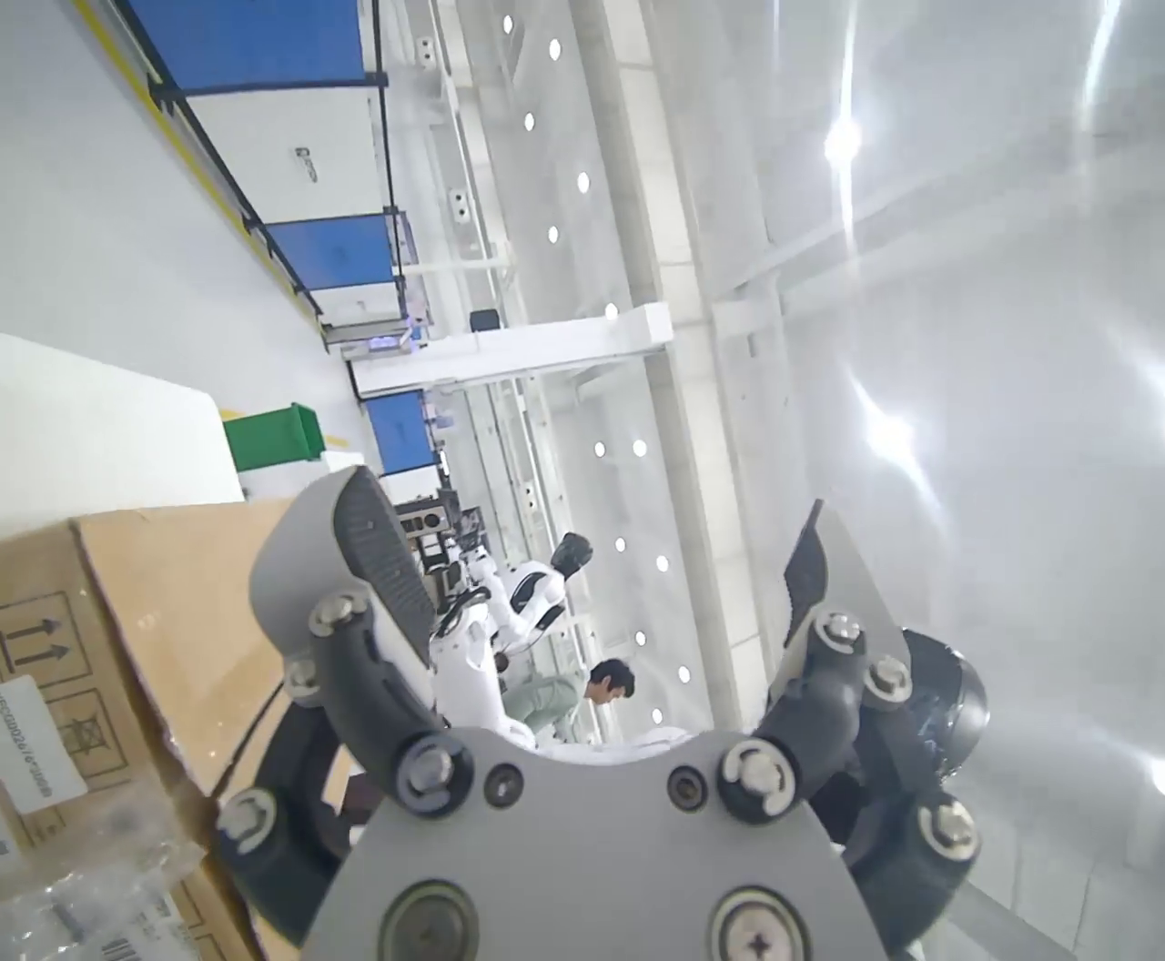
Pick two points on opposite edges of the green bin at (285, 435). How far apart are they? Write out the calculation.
Real size ≈ 21.5 cm
Opposite edges: (268, 412), (282, 463)
Size in the image = √((282 - 268)² + (463 - 412)²) = 53 px
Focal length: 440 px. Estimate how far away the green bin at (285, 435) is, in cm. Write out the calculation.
Depth = focal length · real size / size in the image = 440 · 21.5 / 53 = 178.5 cm
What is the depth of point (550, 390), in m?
7.242
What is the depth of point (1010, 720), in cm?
351.5
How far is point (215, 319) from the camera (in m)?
2.301
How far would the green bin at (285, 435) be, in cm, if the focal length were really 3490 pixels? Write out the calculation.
Depth = focal length · real size / size in the image = 3490 · 21.5 / 53 = 1415.8 cm
